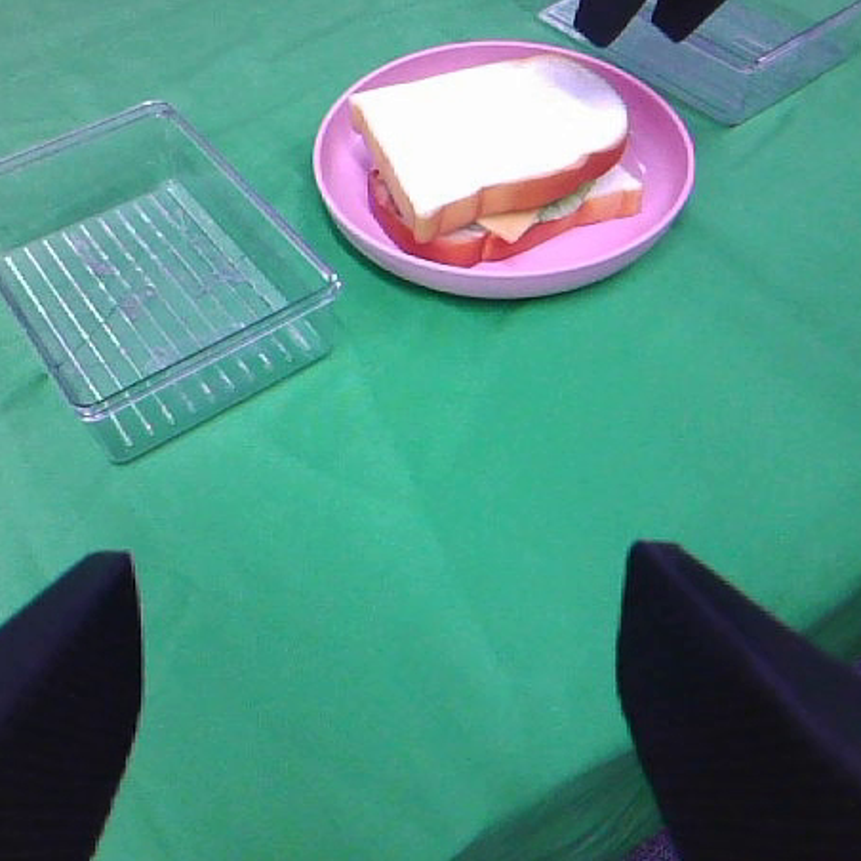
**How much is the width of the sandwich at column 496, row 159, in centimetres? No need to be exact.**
14 centimetres

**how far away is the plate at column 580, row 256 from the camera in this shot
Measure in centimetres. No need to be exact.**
50 centimetres

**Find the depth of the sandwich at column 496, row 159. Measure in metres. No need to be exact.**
0.49 metres

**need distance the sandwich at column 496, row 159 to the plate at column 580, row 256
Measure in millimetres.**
69 millimetres

